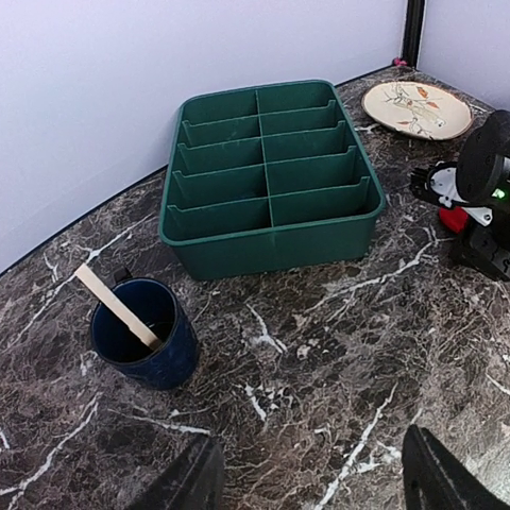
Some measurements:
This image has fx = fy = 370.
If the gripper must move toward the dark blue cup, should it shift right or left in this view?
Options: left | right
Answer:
left
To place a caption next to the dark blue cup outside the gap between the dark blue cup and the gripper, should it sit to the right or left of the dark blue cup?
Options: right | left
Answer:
left
